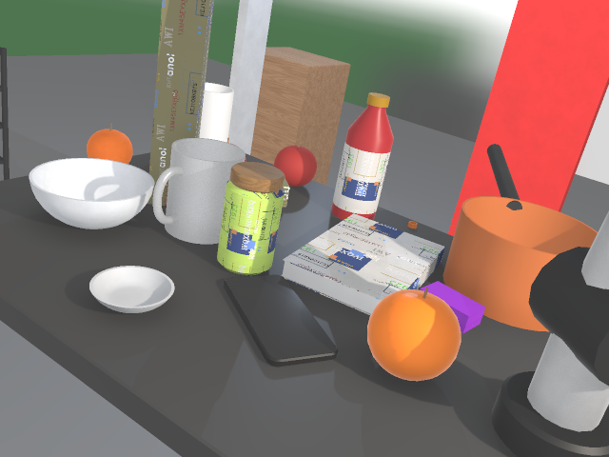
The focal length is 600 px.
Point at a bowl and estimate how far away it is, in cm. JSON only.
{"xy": [131, 288], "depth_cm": 60.0}
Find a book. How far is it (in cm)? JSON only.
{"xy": [363, 263], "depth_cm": 70.2}
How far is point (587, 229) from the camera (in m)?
0.739
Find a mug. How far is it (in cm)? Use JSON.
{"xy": [196, 188], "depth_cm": 69.5}
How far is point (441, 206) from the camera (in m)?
3.548
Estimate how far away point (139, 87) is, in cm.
490.6
